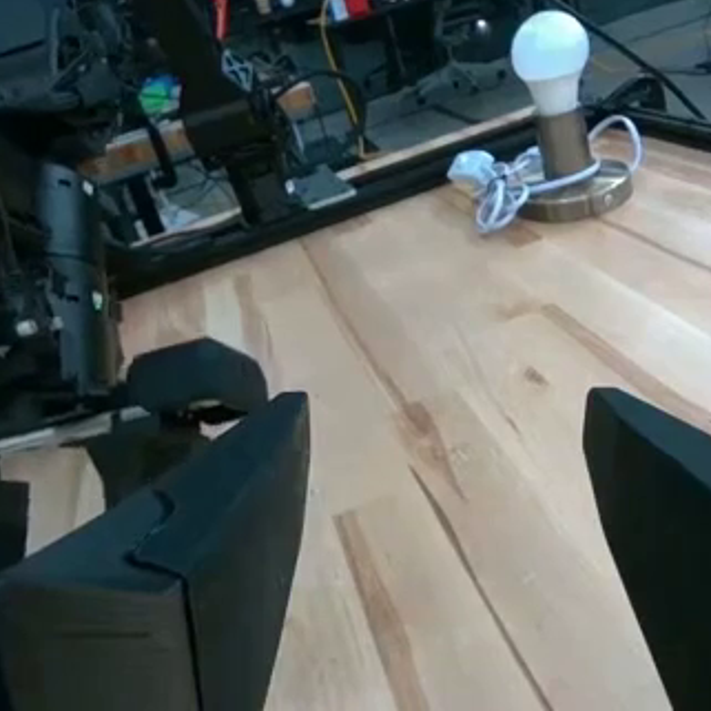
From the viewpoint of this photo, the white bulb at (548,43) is 22.6 in away.
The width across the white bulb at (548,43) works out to 2.1 in.
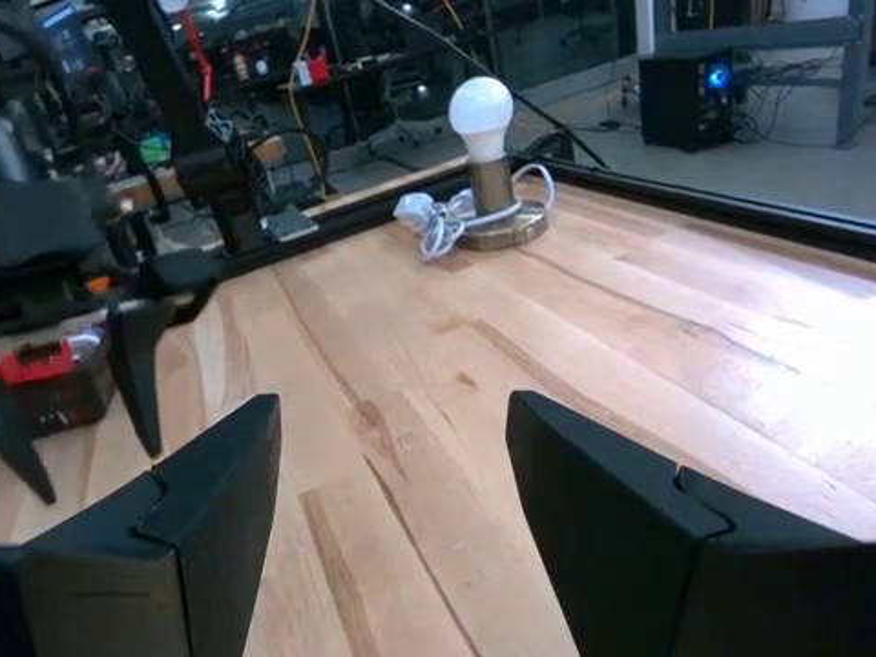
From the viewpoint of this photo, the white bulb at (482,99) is 22.5 in away.
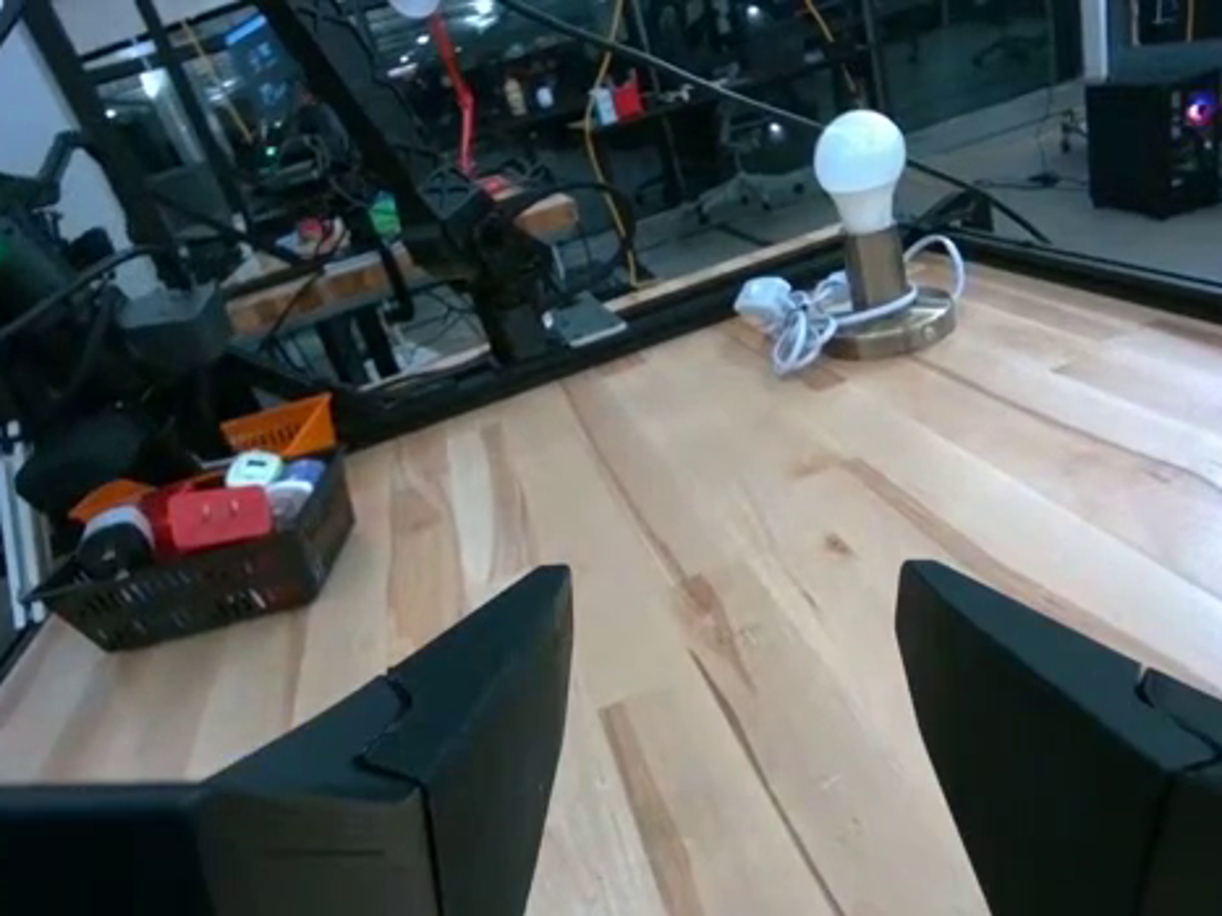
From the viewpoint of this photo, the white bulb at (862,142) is 22.5 in away.
